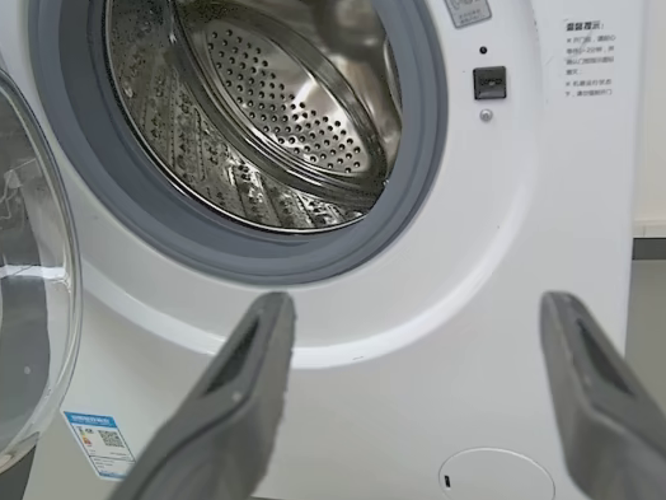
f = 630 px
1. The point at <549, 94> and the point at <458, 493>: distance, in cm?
About 41.1 cm.
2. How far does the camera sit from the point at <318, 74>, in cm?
About 85.8 cm.
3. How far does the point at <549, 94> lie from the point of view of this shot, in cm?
About 39.8 cm.
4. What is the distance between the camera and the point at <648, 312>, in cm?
About 91.8 cm.
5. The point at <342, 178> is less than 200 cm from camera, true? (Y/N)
Y.
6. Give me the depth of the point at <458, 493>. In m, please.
About 0.619 m.
